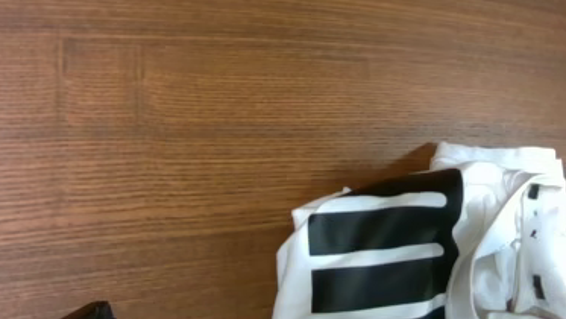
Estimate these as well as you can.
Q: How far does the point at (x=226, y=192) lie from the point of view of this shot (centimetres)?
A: From the look of it, the point at (x=226, y=192) is 28 centimeters from the camera.
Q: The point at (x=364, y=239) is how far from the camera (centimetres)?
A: From the look of it, the point at (x=364, y=239) is 25 centimeters from the camera.
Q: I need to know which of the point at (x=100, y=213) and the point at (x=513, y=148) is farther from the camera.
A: Ranking the point at (x=100, y=213) and the point at (x=513, y=148) by depth, the farther comes out as the point at (x=513, y=148).
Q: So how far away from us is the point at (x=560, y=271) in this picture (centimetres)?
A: The depth of the point at (x=560, y=271) is 24 centimeters.
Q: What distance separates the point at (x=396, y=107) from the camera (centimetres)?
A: Relative to the camera, the point at (x=396, y=107) sits at a depth of 31 centimeters.
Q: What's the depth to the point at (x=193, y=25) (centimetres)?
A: The distance from the camera to the point at (x=193, y=25) is 28 centimeters.
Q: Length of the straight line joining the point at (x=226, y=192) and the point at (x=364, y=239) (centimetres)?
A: The segment joining the point at (x=226, y=192) and the point at (x=364, y=239) has a length of 8 centimeters.
